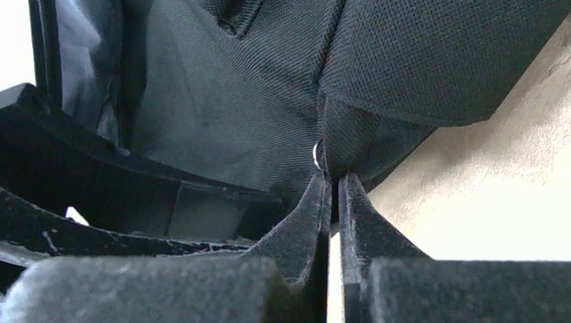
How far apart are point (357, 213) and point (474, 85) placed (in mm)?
55

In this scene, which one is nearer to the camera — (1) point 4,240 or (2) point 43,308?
(2) point 43,308

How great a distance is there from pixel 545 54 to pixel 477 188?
0.055m

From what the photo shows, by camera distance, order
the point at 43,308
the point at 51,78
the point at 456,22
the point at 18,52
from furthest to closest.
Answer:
the point at 18,52 → the point at 51,78 → the point at 456,22 → the point at 43,308

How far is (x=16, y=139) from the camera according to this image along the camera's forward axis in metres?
0.170

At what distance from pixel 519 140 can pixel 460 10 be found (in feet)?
0.209

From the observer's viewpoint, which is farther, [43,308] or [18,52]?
[18,52]

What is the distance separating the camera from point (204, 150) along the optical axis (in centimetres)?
27.2

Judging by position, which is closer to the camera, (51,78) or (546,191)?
(546,191)

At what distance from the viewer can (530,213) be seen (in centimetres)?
14.8

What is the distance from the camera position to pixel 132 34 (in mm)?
303

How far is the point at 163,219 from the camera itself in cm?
20.1

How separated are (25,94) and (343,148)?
121 mm

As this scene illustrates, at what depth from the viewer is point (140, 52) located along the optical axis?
302 mm

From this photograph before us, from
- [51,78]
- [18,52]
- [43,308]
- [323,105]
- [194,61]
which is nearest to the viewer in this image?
[43,308]

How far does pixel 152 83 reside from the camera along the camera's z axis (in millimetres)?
301

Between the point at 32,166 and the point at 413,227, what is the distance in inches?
6.08

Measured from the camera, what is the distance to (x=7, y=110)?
6.47 inches

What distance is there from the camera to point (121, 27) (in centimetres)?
30.4

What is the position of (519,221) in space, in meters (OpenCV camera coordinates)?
(0.085, 0.022, 0.151)

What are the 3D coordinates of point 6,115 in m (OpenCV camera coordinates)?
(-0.097, -0.017, 0.165)

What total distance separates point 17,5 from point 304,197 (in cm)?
73.8

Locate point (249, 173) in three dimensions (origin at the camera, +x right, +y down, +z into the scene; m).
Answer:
(-0.018, 0.006, 0.240)
